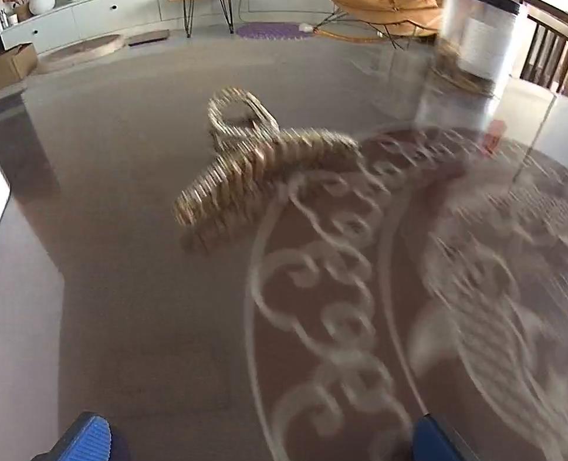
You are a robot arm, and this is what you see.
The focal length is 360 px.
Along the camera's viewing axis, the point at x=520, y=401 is 4.9 in out.
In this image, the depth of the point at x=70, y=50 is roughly 80.0 in.
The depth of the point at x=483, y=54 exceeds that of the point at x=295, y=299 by 6.1 in.
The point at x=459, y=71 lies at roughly 13.0 in from the camera.
